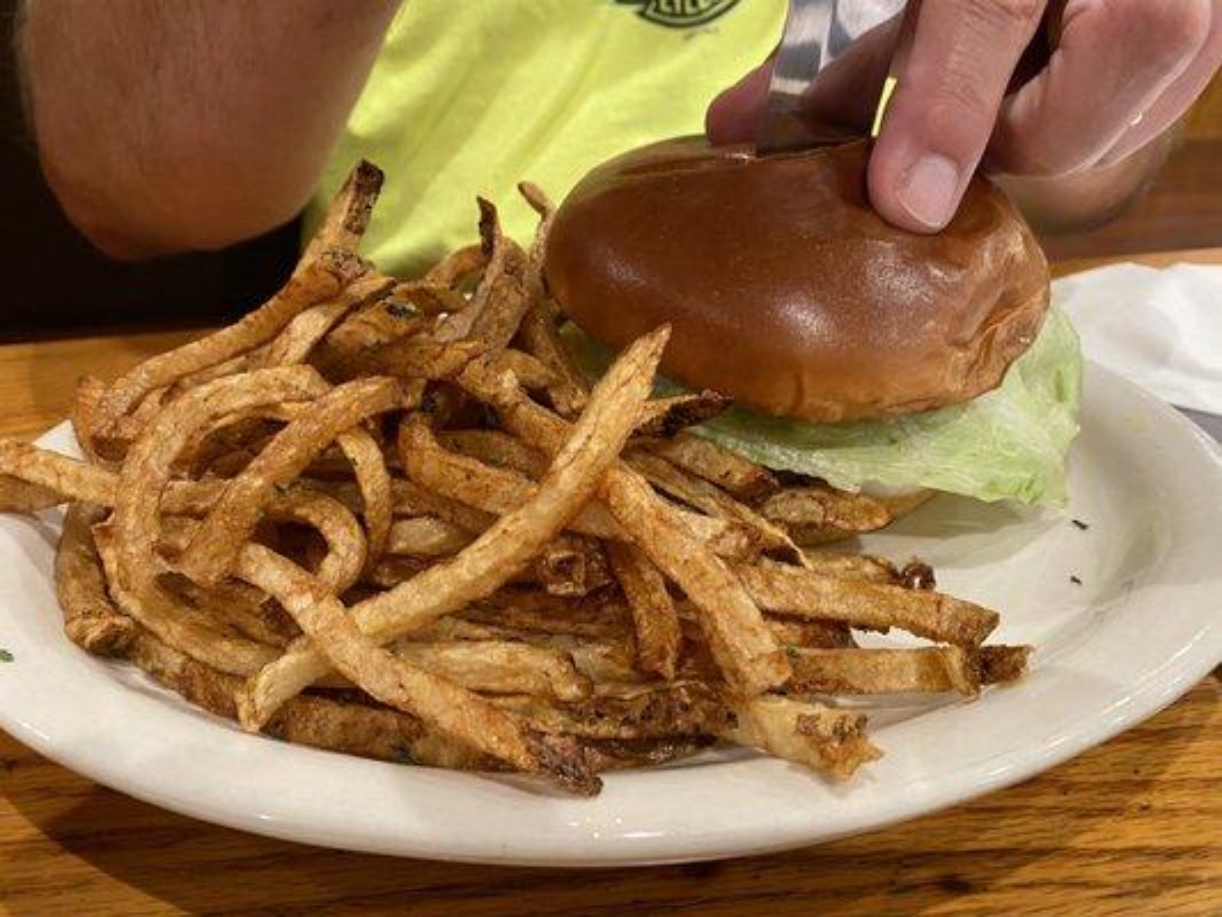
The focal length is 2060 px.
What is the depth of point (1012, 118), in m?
0.476
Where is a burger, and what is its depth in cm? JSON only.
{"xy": [826, 317], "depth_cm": 43.7}
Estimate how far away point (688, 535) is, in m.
0.369
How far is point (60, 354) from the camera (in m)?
0.563
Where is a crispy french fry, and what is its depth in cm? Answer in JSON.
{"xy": [494, 539], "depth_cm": 36.7}
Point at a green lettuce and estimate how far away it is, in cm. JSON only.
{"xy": [929, 439], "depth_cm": 46.4}
